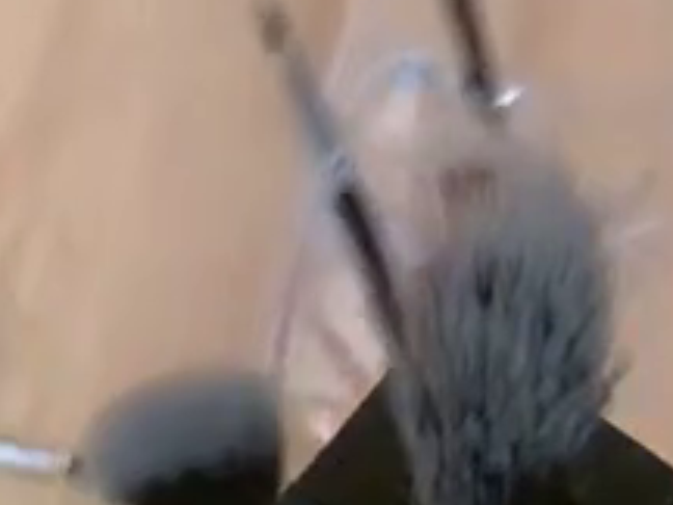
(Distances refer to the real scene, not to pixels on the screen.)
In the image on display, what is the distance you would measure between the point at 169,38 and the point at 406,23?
6.3 cm

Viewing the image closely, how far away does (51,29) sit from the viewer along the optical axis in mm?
259

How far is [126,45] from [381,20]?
0.221ft

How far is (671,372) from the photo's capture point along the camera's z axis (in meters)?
0.261

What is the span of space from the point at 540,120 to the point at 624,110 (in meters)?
0.024

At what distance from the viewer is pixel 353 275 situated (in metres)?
0.256

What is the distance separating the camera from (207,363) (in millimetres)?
248

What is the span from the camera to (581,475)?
0.077 meters

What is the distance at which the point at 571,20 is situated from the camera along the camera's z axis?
0.908 feet

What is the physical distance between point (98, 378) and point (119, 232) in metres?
0.036

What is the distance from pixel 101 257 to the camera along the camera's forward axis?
0.820ft

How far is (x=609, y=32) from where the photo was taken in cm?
27.8

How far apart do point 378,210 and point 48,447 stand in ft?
0.324

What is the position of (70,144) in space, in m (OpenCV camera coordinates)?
(-0.066, -0.027, 0.254)

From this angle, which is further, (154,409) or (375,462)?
(154,409)

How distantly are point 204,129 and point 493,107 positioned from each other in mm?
77

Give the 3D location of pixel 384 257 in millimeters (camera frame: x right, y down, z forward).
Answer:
(12, 1, 257)

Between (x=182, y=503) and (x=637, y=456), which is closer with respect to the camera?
(x=637, y=456)

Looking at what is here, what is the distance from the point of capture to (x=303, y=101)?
263 millimetres

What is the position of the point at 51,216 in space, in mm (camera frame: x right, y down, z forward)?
(-70, -9, 250)

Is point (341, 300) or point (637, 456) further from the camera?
point (341, 300)
